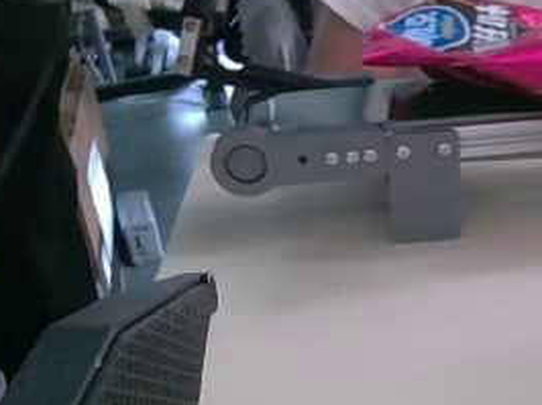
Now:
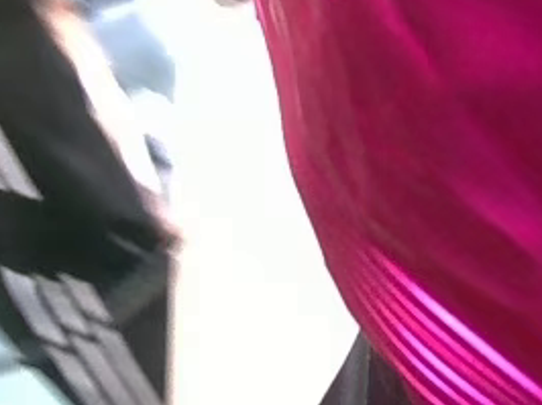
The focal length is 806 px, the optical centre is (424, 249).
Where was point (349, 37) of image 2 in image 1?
moved
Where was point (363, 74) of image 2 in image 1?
moved
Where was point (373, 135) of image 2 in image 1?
moved
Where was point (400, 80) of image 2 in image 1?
moved
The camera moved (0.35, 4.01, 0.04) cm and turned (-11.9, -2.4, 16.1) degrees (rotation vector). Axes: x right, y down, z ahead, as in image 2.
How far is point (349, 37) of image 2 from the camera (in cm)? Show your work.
Same point in image 1: it moved, so can't triangulate
Depth by eye ≈ 6.0 cm
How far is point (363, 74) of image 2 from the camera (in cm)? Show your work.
Same point in image 1: it moved, so can't triangulate
Depth by eye ≈ 6.1 cm
